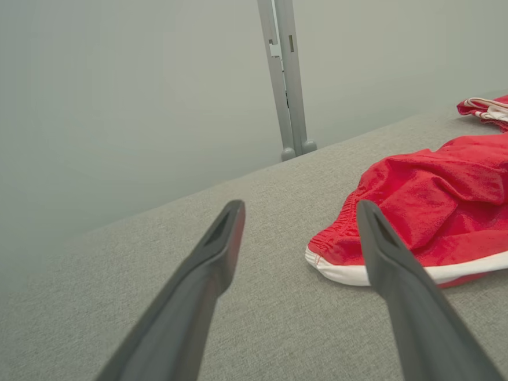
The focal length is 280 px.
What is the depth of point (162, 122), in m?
0.604
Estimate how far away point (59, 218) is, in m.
0.607
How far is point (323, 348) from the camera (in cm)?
20.0
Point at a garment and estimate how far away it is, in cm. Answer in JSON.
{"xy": [481, 211], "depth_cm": 24.2}
